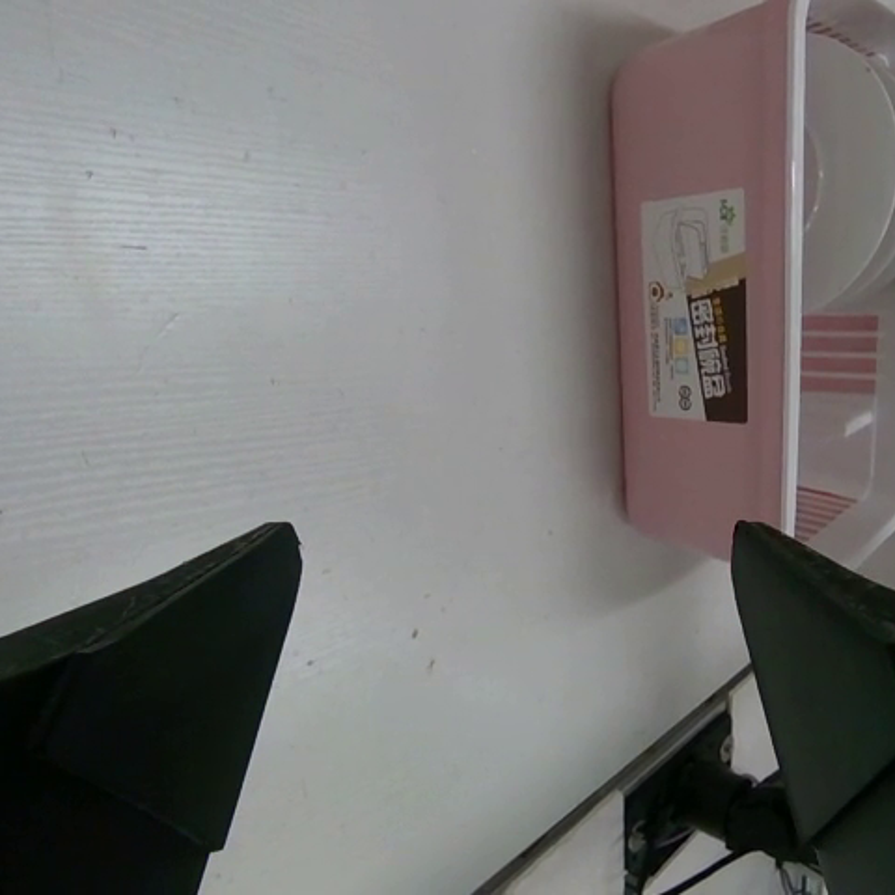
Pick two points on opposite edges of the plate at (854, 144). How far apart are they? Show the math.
Physical span ≈ 13.5 cm
Opposite edges: (851, 284), (854, 51)
Apparent span = √((854 − 851)² + (284 − 51)²) = 233 px
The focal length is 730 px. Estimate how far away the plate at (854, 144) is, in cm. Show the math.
Depth = focal length × physical span ÷ apparent span = 730 × 13.5 ÷ 233 = 42.3 cm
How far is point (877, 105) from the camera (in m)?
0.422
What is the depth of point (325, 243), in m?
0.360
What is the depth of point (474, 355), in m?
0.446
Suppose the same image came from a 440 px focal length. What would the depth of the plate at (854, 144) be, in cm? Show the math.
Depth = focal length × physical span ÷ apparent span = 440 × 13.5 ÷ 233 = 25.5 cm
